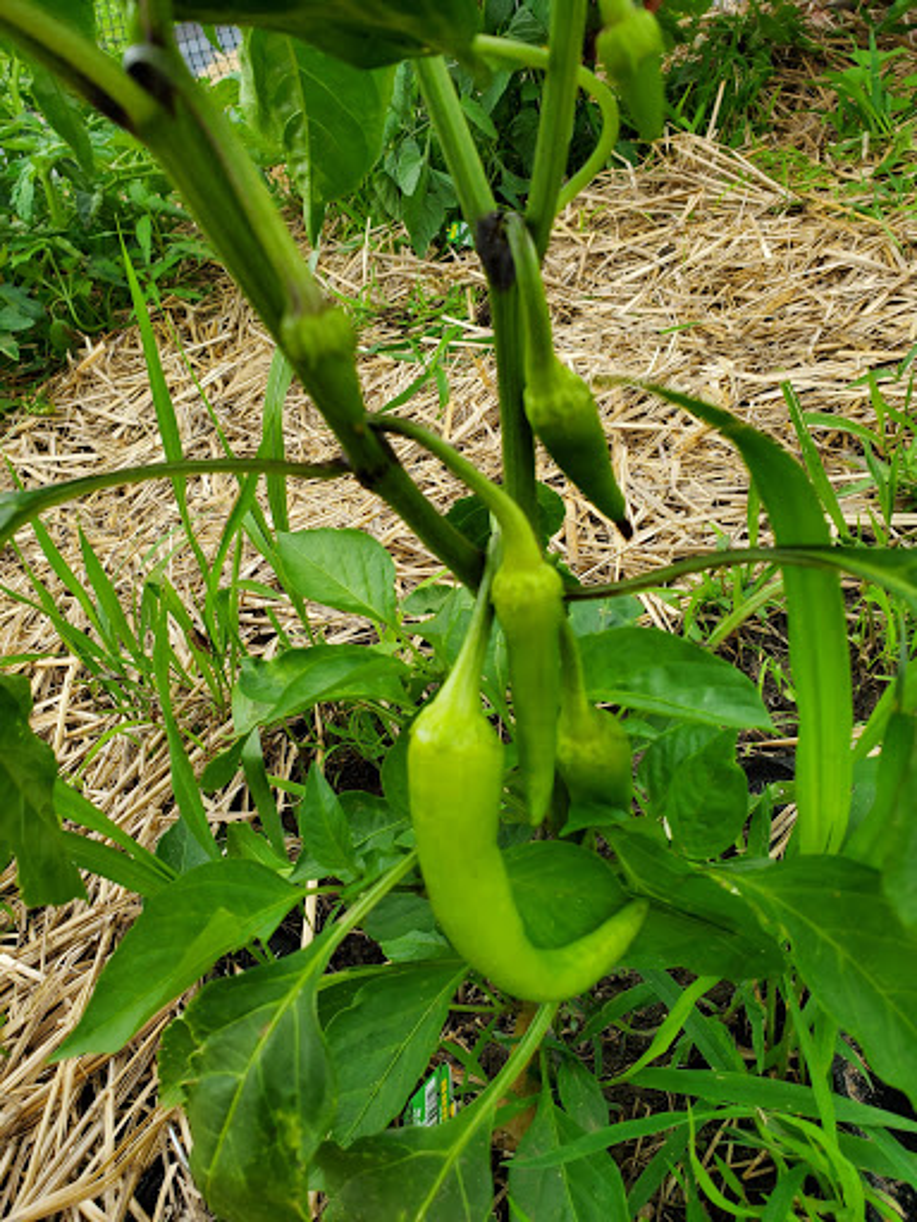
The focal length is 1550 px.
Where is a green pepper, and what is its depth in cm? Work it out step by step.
Position in the image: (476, 853)
Endpoints: (485, 581), (548, 1001)
Size in the image = √((548 − 485)² + (1001 − 581)²) = 425 px
True size ≈ 10.7 cm
Depth = focal length × true size ÷ size in the image = 1550 × 10.7 ÷ 425 = 39.0 cm
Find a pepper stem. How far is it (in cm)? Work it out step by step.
Position in the image: (478, 485)
Endpoints: (368, 414), (540, 554)
Size in the image = √((540 − 368)² + (554 − 414)²) = 222 px
True size ≈ 5.6 cm
Depth = focal length × true size ÷ size in the image = 1550 × 5.6 ÷ 222 = 39.1 cm
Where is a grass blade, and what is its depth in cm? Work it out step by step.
Position in the image: (805, 628)
Endpoints: (729, 414), (839, 848)
Size in the image = √((839 − 729)² + (848 − 414)²) = 448 px
True size ≈ 13.0 cm
Depth = focal length × true size ÷ size in the image = 1550 × 13.0 ÷ 448 = 45.0 cm
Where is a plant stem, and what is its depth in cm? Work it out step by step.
Position in the image: (497, 292)
Endpoints: (440, 58), (536, 526)
Size in the image = √((536 − 440)² + (526 − 58)²) = 478 px
True size ≈ 13.1 cm
Depth = focal length × true size ÷ size in the image = 1550 × 13.1 ÷ 478 = 42.5 cm
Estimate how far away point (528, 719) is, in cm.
42.1
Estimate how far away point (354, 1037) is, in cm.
50.5
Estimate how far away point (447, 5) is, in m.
0.34
